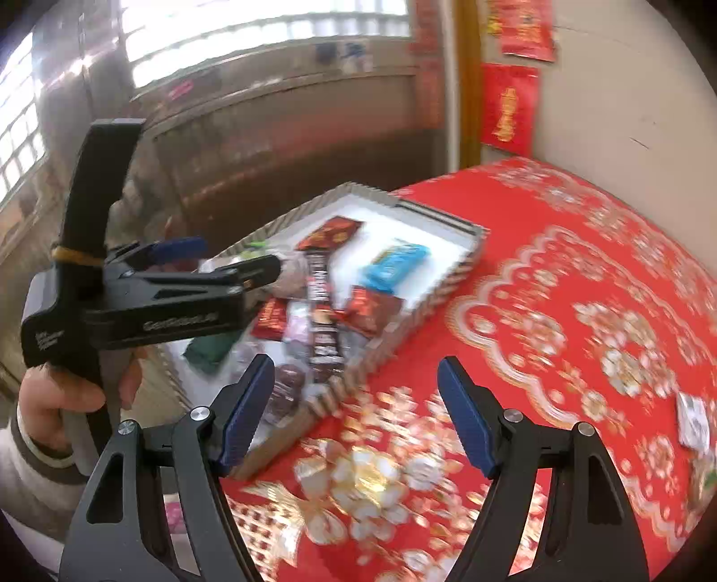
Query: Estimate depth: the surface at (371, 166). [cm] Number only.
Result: 63.1
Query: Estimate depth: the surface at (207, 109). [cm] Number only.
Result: 36.7
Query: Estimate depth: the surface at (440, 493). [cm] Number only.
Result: 14.0
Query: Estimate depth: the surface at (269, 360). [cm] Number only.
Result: 10.9
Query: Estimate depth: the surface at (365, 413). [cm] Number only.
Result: 19.0
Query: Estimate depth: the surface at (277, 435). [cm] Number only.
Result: 15.4
